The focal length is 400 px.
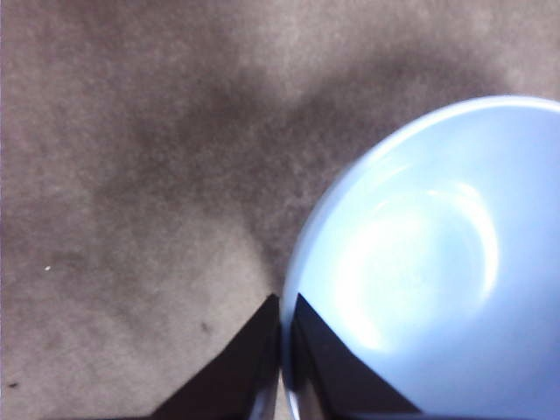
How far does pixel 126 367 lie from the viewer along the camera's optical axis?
0.159m

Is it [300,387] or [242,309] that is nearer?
[300,387]

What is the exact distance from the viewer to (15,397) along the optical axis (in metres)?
0.153

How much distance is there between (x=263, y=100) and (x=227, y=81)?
1.6 cm

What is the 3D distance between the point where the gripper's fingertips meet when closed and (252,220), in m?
0.050

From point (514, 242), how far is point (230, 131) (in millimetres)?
125

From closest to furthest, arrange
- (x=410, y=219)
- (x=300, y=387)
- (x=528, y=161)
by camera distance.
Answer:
1. (x=300, y=387)
2. (x=528, y=161)
3. (x=410, y=219)

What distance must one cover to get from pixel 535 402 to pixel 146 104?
187 millimetres

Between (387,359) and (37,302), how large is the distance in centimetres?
14.0

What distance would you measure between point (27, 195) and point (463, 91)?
0.596 feet

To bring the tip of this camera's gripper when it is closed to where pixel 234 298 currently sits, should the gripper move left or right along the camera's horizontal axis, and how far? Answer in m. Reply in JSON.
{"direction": "left", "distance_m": 0.023}

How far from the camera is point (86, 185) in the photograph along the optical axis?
0.496 feet

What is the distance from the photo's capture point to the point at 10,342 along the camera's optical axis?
0.151 metres

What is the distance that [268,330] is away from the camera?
96 millimetres

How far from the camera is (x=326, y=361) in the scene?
82 millimetres

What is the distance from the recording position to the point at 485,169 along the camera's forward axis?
15.1 centimetres

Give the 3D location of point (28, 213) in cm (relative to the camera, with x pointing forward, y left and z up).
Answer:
(14.8, 9.6, -0.1)

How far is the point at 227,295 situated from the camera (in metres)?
0.164

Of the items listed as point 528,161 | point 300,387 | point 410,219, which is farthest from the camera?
point 410,219

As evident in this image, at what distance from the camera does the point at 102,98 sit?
150 millimetres

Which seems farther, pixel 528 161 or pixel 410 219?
pixel 410 219

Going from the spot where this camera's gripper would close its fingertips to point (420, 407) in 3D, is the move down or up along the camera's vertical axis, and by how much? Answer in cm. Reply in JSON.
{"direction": "down", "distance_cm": 4.8}

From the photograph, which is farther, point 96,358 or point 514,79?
point 514,79

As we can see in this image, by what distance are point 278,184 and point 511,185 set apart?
3.56 inches

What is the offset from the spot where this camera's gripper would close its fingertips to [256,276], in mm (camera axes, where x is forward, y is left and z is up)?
(43, 13, 2)

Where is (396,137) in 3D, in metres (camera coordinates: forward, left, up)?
(0.108, -0.030, 0.020)

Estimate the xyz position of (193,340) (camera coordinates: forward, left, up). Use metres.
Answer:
(0.163, 0.038, -0.053)
